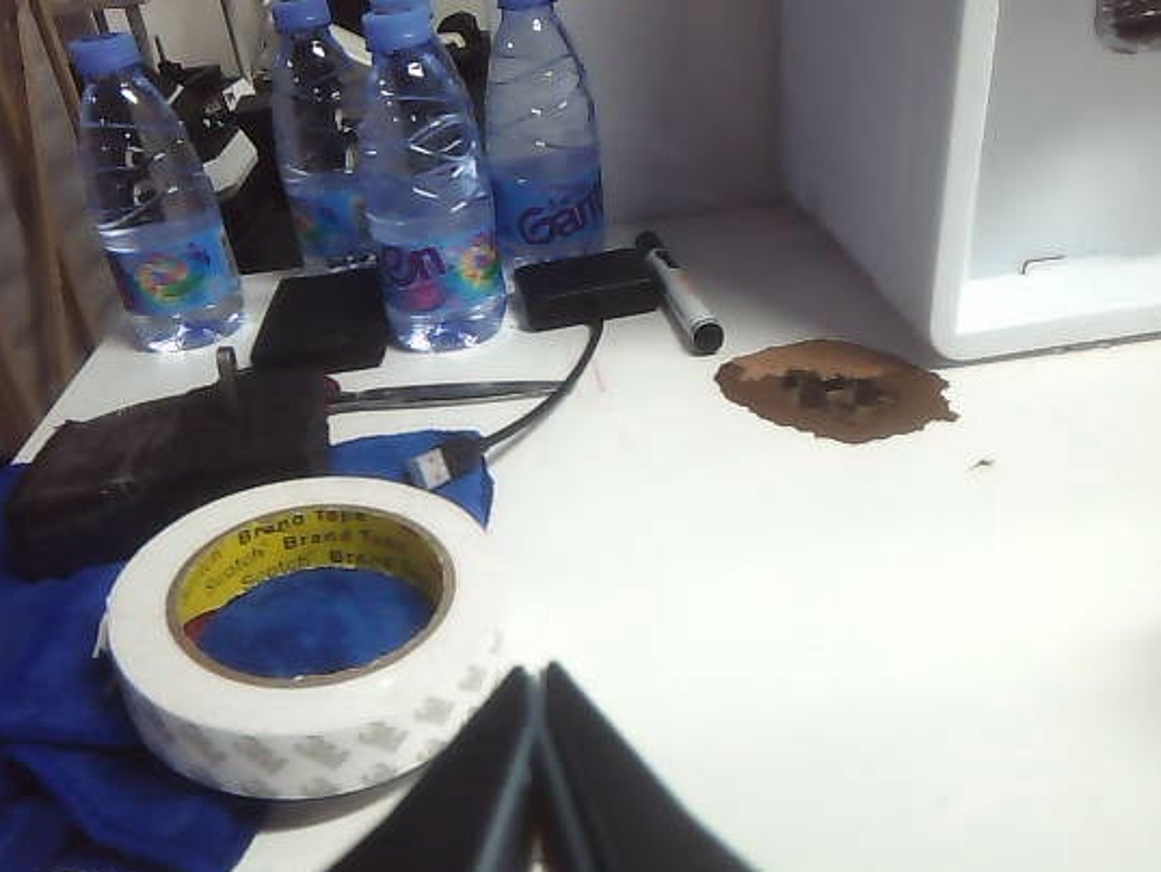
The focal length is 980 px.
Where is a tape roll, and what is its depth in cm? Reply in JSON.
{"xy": [349, 730], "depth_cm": 26.5}
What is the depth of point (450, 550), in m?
0.317
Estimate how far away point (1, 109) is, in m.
1.608
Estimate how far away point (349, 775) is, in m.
0.266
